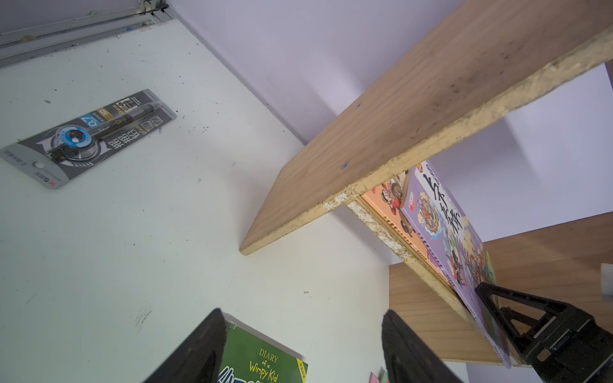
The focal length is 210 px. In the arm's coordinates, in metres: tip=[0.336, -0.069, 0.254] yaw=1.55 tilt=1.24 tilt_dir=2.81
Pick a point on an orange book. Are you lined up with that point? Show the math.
Orange book: at (384, 198)
Where the gripper would land, going straight down: (160, 348)
Offset right in the picture ≈ 0.101 m
Offset up in the picture ≈ 0.108 m
Picture right, in the arm's axes = (cos(yaw), sin(yaw)) = (cos(1.55), sin(1.55)) = (0.021, 1.000)
Picture up, in the arm's axes = (-sin(yaw), cos(yaw)) = (-1.000, 0.021)
Move = offset right * picture right + offset up * picture up = 0.101 * (0.021, 1.000) + 0.108 * (-1.000, 0.021) = (-0.106, 0.103) m
New position = tip + move = (0.336, -0.069) + (-0.106, 0.103) = (0.230, 0.034) m
Distance to move = sqrt((-0.106)^2 + 0.103^2) = 0.148 m
Lined up (within 0.02 m)? 0.148 >= 0.02, so no
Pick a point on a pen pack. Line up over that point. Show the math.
Pen pack: at (56, 154)
Where the gripper would land, going straight down: (160, 348)
Offset right in the picture ≈ -0.165 m
Offset up in the picture ≈ 0.161 m
Picture right, in the arm's axes = (cos(yaw), sin(yaw)) = (cos(1.55), sin(1.55)) = (0.021, 1.000)
Picture up, in the arm's axes = (-sin(yaw), cos(yaw)) = (-1.000, 0.021)
Move = offset right * picture right + offset up * picture up = -0.165 * (0.021, 1.000) + 0.161 * (-1.000, 0.021) = (-0.164, -0.162) m
New position = tip + move = (0.336, -0.069) + (-0.164, -0.162) = (0.172, -0.231) m
Distance to move = sqrt((-0.164)^2 + (-0.162)^2) = 0.231 m
Lined up to begin with (within 0.02 m)? 0.231 >= 0.02, so no
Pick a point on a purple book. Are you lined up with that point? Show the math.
Purple book: at (441, 225)
Where the gripper would land, going straight down: (160, 348)
Offset right in the picture ≈ 0.230 m
Offset up in the picture ≈ 0.126 m
Picture right, in the arm's axes = (cos(yaw), sin(yaw)) = (cos(1.55), sin(1.55)) = (0.021, 1.000)
Picture up, in the arm's axes = (-sin(yaw), cos(yaw)) = (-1.000, 0.021)
Move = offset right * picture right + offset up * picture up = 0.230 * (0.021, 1.000) + 0.126 * (-1.000, 0.021) = (-0.121, 0.233) m
New position = tip + move = (0.336, -0.069) + (-0.121, 0.233) = (0.215, 0.164) m
Distance to move = sqrt((-0.121)^2 + 0.233^2) = 0.263 m
Lined up (within 0.02 m)? 0.263 >= 0.02, so no
